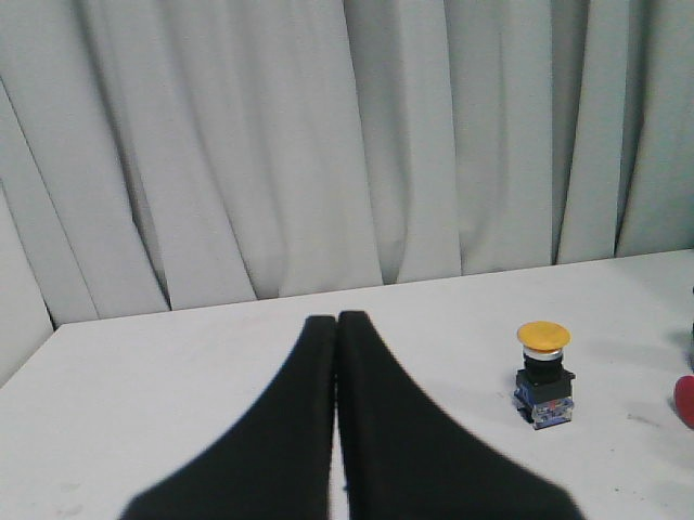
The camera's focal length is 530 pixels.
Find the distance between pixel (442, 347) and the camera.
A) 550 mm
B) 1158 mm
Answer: A
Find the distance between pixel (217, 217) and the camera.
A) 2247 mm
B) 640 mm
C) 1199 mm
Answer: B
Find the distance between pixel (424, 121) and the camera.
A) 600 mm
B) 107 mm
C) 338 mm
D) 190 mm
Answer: A
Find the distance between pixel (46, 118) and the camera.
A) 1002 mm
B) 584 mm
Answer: B
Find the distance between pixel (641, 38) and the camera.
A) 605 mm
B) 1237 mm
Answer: A
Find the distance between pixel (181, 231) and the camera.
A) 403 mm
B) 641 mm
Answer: B
